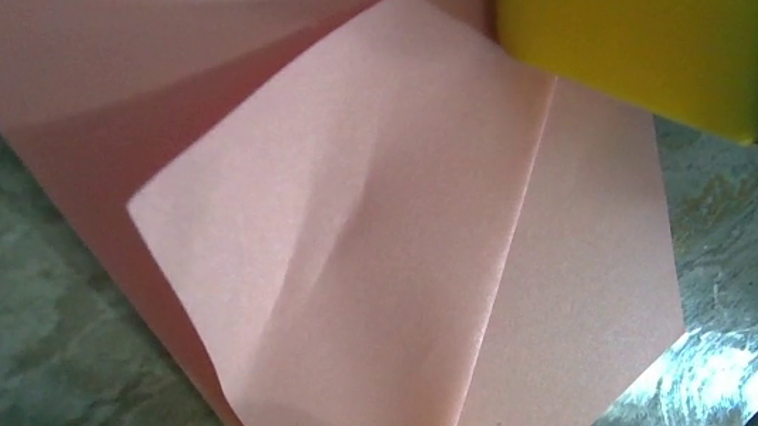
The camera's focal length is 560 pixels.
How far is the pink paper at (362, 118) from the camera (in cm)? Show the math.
Actual size ≈ 6.0 cm
Endpoints: (130, 298), (488, 22)
Apparent size = √((488 − 130)² + (298 − 22)²) = 452 px
Depth = focal length × actual size / apparent size = 560 × 6.0 / 452 = 7.4 cm
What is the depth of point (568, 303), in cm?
10.7
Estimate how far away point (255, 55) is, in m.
0.063
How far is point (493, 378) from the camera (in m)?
0.100
